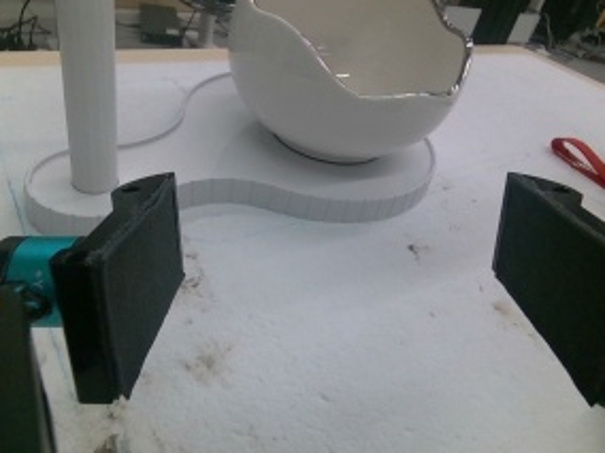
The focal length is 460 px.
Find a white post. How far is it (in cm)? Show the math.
Position in the image: (96, 32)
Endpoints: (62, 69), (113, 66)
Size in the image = √((113 − 62)² + (69 − 66)²) = 51 px
Physical size ≈ 1.9 cm
Distance = focal length × physical size ÷ size in the image = 460 × 1.9 ÷ 51 = 17.1 cm
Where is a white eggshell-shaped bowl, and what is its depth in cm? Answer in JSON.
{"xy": [350, 54], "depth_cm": 31.5}
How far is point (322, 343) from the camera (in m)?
0.187
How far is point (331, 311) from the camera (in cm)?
20.1
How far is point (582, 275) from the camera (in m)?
0.079
